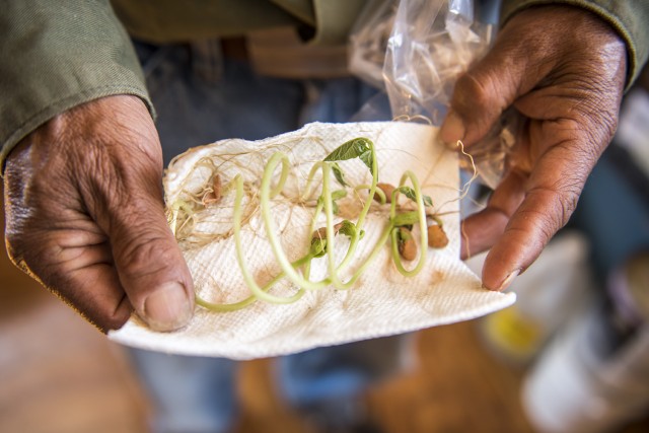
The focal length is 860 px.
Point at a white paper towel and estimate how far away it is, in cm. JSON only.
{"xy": [291, 222], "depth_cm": 34.9}
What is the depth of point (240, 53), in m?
0.462
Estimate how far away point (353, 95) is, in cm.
47.1
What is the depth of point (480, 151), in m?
0.392
